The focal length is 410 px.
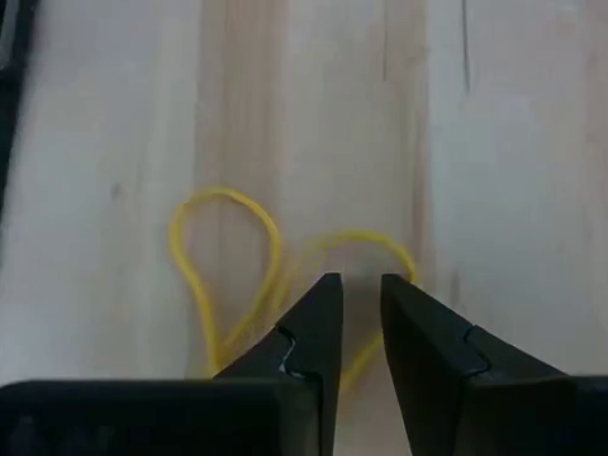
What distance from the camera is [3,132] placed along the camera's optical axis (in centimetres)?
14.9

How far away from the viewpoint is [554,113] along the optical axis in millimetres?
107

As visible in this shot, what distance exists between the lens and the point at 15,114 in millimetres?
150

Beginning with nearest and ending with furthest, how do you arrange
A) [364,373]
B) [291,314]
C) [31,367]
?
1. [291,314]
2. [364,373]
3. [31,367]

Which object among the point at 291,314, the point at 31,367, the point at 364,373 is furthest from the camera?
the point at 31,367

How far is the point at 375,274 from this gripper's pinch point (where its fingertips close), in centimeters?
0.7

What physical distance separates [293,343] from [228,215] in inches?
2.56

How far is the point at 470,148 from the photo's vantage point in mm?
111

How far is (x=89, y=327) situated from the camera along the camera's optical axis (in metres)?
0.129

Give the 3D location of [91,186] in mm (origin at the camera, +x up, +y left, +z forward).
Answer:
(13, 69, 138)

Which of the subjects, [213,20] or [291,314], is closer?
[291,314]

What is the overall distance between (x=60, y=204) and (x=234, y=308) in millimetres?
71

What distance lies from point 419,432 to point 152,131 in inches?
4.58

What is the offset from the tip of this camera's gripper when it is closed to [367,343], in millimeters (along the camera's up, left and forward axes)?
(-13, 1, 0)

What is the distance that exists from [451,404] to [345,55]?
10.2 centimetres

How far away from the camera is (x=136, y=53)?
0.144 meters

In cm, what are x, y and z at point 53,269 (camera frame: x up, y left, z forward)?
(-1.3, 8.0, 13.6)

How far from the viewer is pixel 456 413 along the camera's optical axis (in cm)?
6.2

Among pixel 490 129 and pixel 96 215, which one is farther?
pixel 96 215

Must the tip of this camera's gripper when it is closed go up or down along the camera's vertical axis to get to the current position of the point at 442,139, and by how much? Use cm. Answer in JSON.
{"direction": "up", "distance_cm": 4.3}

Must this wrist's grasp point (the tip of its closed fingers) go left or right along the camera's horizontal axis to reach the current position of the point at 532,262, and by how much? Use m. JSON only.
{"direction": "right", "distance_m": 0.041}

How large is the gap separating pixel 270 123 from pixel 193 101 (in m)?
0.028

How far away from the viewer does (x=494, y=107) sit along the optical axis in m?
0.112

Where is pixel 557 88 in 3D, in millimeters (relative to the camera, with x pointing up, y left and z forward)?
(39, -70, 108)

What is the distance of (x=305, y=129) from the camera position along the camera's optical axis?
0.124 m

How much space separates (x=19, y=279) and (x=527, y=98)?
0.541 feet

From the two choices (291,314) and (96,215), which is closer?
(291,314)
